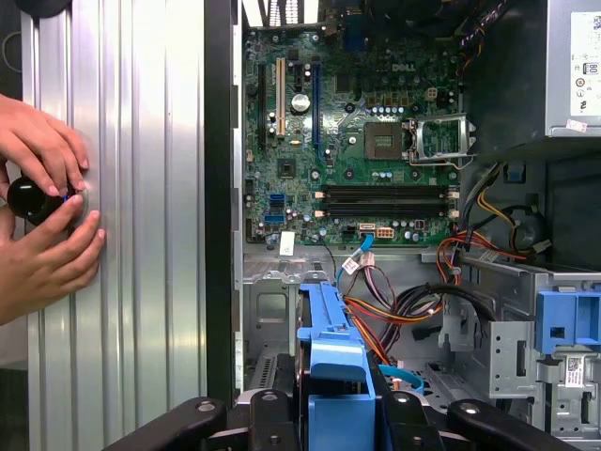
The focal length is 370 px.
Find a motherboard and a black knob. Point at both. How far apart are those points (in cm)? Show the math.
Motherboard: pixel (355, 126), depth ≈ 42.2 cm
Black knob: pixel (30, 204), depth ≈ 39.8 cm
Difference across the image ≈ 36.7 cm
Depth difference = 42.2 − 39.8 = 2.4 cm
Total distance = √(difference across the image² + depth difference²) = √(36.7² + 2.4²) = 36.8 cm
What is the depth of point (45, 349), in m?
0.450
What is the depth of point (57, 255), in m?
0.408
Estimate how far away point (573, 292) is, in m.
0.279
